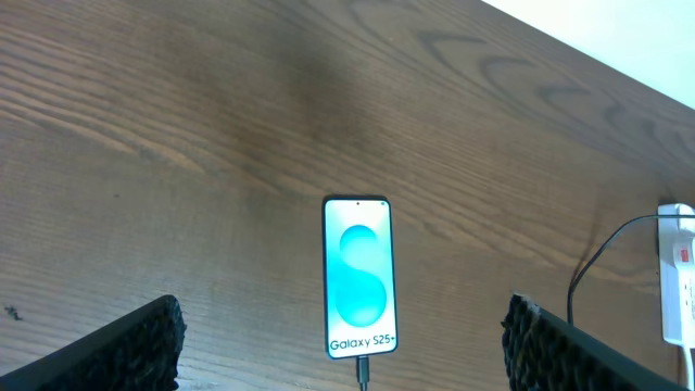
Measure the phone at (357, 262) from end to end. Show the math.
True size: about 15.9 cm
Opposite edges: (355, 195), (362, 354)
Size in pixels = sqrt((362 - 355)^2 + (354 - 195)^2) = 159 px
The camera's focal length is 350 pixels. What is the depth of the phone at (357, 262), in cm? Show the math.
Depth = focal length * true size / size in pixels = 350 * 15.9 / 159 = 35.0 cm
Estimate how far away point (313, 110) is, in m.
0.38
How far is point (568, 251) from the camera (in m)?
0.47
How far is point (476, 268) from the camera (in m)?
0.42
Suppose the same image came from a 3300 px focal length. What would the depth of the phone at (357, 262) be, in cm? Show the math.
Depth = focal length * true size / size in pixels = 3300 * 15.9 / 159 = 330.0 cm
